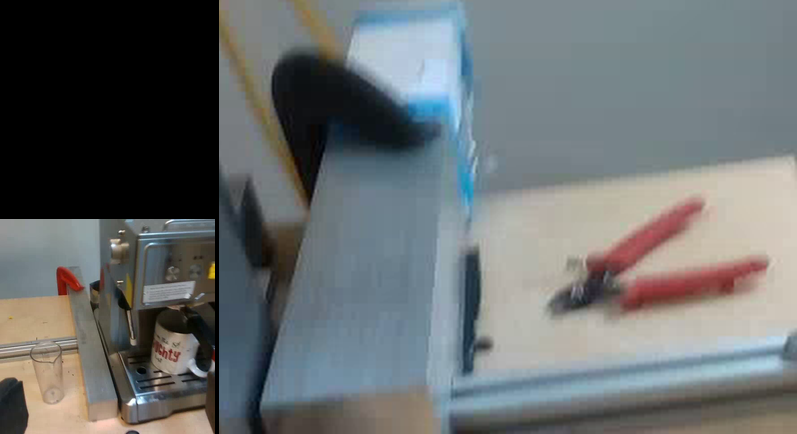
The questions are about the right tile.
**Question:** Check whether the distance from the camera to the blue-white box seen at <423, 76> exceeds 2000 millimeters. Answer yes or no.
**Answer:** No

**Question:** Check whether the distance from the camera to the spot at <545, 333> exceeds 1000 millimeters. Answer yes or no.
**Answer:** No

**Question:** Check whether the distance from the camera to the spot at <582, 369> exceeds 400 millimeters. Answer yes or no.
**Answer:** Yes

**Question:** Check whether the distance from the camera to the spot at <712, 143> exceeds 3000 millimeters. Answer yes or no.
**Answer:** No

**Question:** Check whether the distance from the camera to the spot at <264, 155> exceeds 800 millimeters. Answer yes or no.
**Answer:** Yes

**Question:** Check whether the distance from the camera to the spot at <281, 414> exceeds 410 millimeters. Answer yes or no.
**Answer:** Yes

